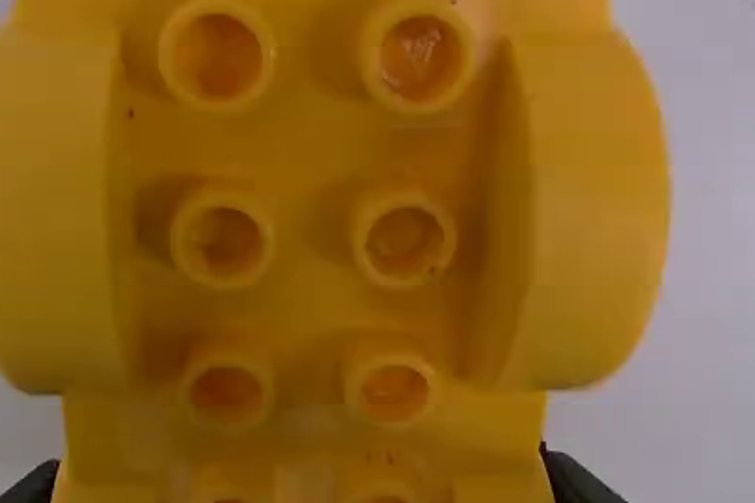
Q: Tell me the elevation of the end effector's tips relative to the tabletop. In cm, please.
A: 4.1 cm
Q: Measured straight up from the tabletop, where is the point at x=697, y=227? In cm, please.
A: 0.0 cm
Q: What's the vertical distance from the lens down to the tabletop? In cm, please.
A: 12.6 cm
